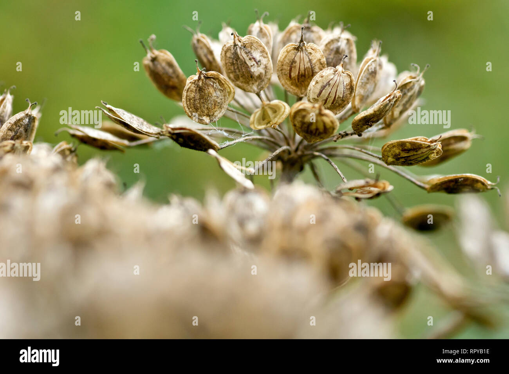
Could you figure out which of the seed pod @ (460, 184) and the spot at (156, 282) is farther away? Between the seed pod @ (460, 184) and the spot at (156, 282), the greater distance from the camera belongs to the seed pod @ (460, 184).
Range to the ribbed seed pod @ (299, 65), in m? The ribbed seed pod @ (299, 65) lies at roughly 0.101 m from the camera.
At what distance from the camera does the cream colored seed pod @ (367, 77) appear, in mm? The estimated depth of the cream colored seed pod @ (367, 77) from the camera is 104 mm.
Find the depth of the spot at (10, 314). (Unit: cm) From where the picture was taken, the spot at (10, 314) is about 7.4 cm away.
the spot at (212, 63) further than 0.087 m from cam Yep
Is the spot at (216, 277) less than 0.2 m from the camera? Yep
